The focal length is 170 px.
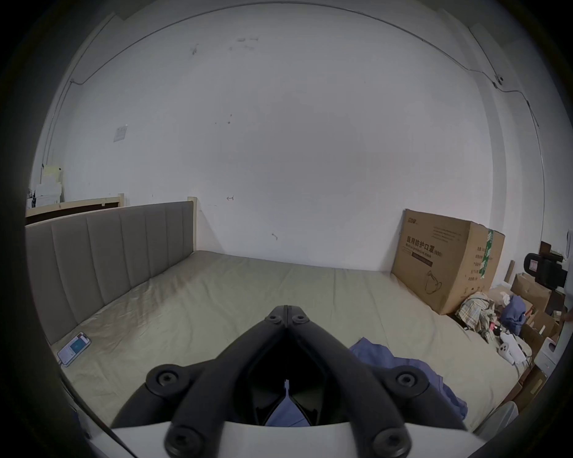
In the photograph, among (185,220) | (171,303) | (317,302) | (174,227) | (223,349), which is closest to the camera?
(223,349)

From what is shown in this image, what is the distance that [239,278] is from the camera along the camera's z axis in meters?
0.860

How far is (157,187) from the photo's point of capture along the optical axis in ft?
3.746

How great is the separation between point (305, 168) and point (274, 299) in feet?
2.679

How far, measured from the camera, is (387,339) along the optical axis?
0.478 metres

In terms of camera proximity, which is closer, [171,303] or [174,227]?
[171,303]

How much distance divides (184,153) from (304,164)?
2.952ft

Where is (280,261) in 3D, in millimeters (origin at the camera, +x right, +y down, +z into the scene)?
(-44, 227, 1210)

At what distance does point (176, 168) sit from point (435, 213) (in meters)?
2.084

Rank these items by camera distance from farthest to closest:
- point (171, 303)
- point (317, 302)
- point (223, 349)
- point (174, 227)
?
point (174, 227) > point (317, 302) > point (171, 303) > point (223, 349)

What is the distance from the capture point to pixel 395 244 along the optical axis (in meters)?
1.154

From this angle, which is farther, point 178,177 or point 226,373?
point 178,177

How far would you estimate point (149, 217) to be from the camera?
2.199 ft

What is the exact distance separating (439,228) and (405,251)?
352 mm

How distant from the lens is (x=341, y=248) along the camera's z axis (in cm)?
117.2

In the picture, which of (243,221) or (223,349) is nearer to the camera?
(223,349)

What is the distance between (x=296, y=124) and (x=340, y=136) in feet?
1.005

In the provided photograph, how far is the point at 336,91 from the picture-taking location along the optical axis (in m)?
0.973

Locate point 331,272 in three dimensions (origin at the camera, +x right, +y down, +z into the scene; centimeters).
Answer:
(29.2, 28.3, 109.2)

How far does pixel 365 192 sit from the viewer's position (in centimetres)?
109.9

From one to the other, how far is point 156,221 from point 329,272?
1.056 meters

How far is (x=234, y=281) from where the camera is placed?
819 millimetres

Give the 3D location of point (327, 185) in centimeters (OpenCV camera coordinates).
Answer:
(27.1, -28.8, 110.2)
